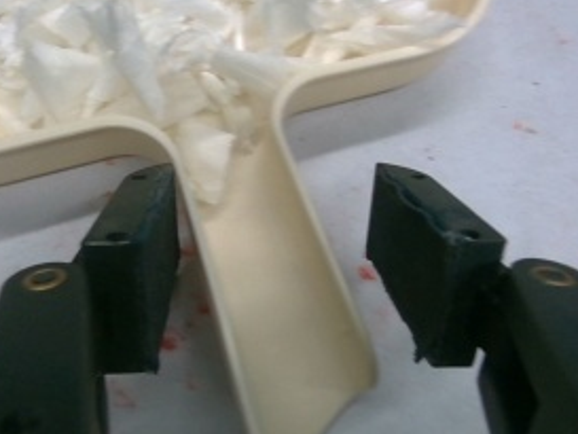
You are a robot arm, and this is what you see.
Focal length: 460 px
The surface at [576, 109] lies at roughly 0.144 metres from the camera.
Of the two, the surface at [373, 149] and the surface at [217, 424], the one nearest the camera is the surface at [217, 424].
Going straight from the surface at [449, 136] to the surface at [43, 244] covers 0.112 metres.
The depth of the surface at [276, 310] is 0.110 metres.
